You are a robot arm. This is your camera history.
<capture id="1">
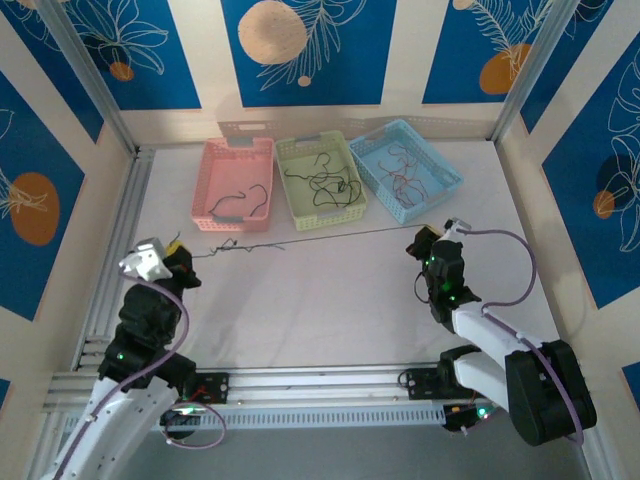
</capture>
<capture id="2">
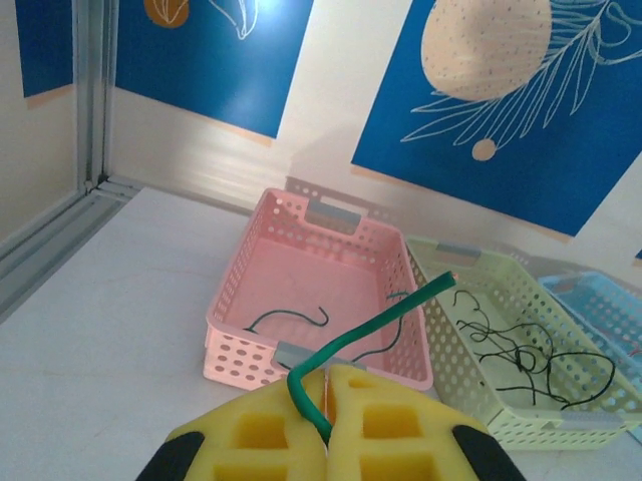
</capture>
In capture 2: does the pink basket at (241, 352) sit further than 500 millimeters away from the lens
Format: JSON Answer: {"result": false}
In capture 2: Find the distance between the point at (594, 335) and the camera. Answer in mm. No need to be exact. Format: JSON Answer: {"result_mm": 521}
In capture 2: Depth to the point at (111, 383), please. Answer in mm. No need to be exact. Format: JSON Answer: {"result_mm": 342}
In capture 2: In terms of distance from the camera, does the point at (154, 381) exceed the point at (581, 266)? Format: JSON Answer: {"result": false}
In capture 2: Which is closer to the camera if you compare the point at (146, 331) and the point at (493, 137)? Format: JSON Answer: {"result": "point at (146, 331)"}
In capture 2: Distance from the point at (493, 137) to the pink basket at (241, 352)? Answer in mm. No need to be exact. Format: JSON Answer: {"result_mm": 491}
